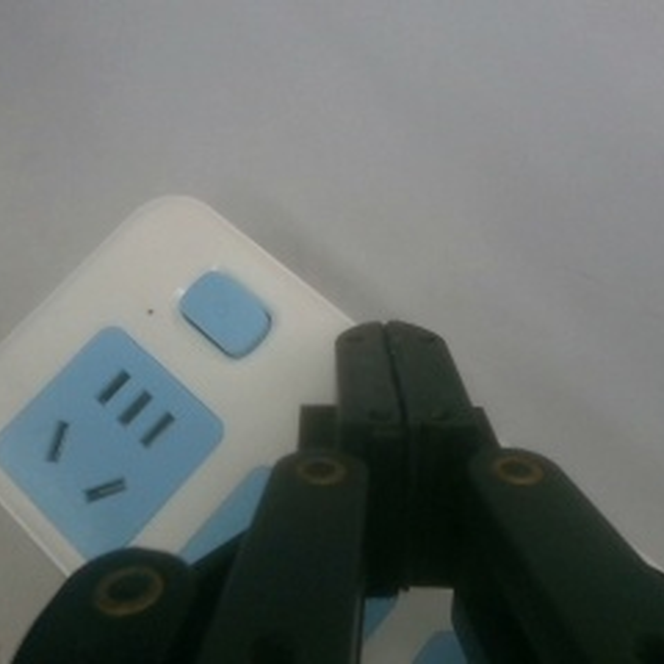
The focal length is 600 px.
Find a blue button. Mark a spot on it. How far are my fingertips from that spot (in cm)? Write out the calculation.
Where the fingertips would meet: pixel (378, 366), depth ≈ 11.2 cm
Blue button: pixel (222, 311), depth ≈ 11.8 cm
Forward = object depth - fingertip depth = 11.8 - 11.2 = 0.6 cm
Right of the fingertips ≈ -3.0 cm
Down from the fingertips ≈ -1.1 cm
Straight-line distance = sqrt(forward^2 + right^2 + down^2) = sqrt(0.6^2 + (-3.0)^2 + (-1.1)^2) = 3.3 cm
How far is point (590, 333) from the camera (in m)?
0.145
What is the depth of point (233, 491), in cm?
10.9
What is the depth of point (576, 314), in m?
0.146
